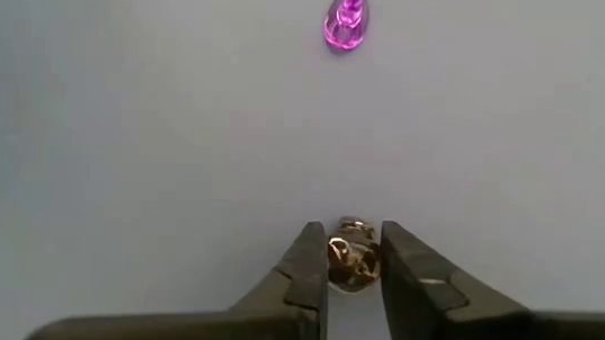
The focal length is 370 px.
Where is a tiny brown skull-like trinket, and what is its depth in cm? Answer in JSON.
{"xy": [353, 259], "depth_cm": 9.9}
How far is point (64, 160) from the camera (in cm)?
11.2
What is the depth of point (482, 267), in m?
0.121
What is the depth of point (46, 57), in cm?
11.6
